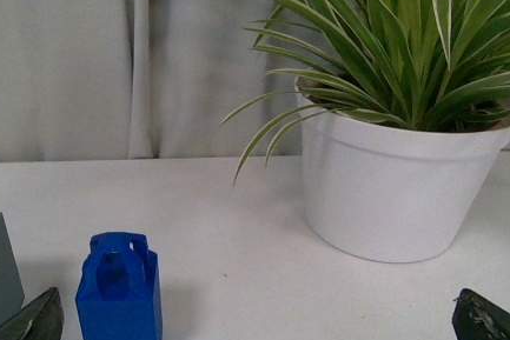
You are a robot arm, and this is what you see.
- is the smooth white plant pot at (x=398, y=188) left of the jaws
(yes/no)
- no
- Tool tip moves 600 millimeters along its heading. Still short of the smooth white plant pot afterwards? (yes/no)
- no
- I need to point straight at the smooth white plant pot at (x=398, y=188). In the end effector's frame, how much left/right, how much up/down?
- right by 138 millimeters, down by 109 millimeters
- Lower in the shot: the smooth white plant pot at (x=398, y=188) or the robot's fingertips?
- the robot's fingertips
